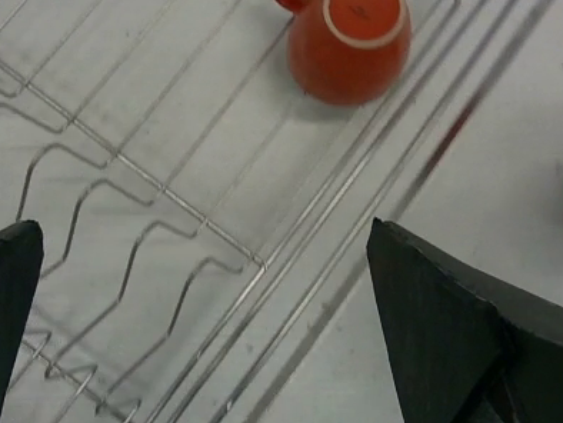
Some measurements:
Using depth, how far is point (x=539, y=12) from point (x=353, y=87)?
The 3D distance between point (x=539, y=12) and point (x=353, y=87) comes to 16.1 centimeters.
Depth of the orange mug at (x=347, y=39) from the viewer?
Seen from the camera, the orange mug at (x=347, y=39) lies at a depth of 25.1 centimeters.
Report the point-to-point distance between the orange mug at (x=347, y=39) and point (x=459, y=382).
The distance from the orange mug at (x=347, y=39) to point (x=459, y=382) is 18.6 centimeters.
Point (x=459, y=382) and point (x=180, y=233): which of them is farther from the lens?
Between point (x=459, y=382) and point (x=180, y=233), the one lying at greater depth is point (x=180, y=233).
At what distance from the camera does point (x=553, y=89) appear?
The z-distance from the camera to point (x=553, y=89) is 35.9 centimeters.
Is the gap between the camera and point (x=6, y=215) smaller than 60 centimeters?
Yes.
